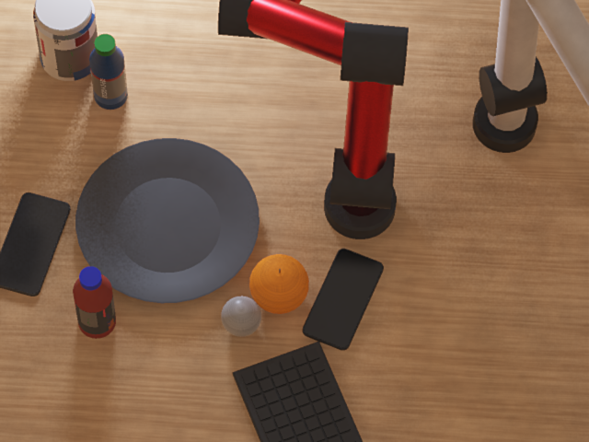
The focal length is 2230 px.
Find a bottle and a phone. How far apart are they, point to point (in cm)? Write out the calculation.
Bottle: at (94, 303), depth: about 304.1 cm
Phone: at (31, 243), depth: about 319.5 cm
Difference across the image: about 13.1 cm
Depth difference = 319.5 - 304.1 = 15.4 cm
Total distance = sqrt(difference across the image^2 + depth difference^2) = sqrt(13.1^2 + 15.4^2) = 20.2 cm
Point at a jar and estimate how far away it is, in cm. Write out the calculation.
Location: (65, 37)
Edge pixels: (37, 40), (94, 40)
Size in pixels = 94 - 37 = 57 px
Physical size: about 8.2 cm
Distance = focal length * physical size / size in pixels = 2230 * 8.2 / 57 = 320.8 cm
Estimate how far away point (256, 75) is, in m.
3.333
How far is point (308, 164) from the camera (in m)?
3.269
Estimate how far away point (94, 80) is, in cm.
324.2
